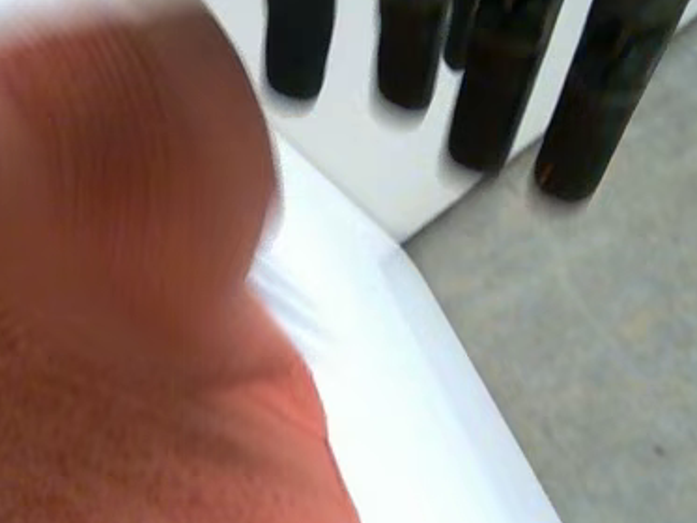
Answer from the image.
Seen from the camera, pixel column 436, row 318 lies at a depth of 0.759 m.
In this photo, of pixel column 507, row 230 and pixel column 258, row 17, the more distant one is pixel column 507, row 230.
Of pixel column 681, row 206 and pixel column 447, row 193, nearest the camera position is pixel column 681, row 206.
Measured from the camera, pixel column 602, row 381 is 0.676 m away.
The camera depth at pixel column 535, row 376 is 0.717 m.
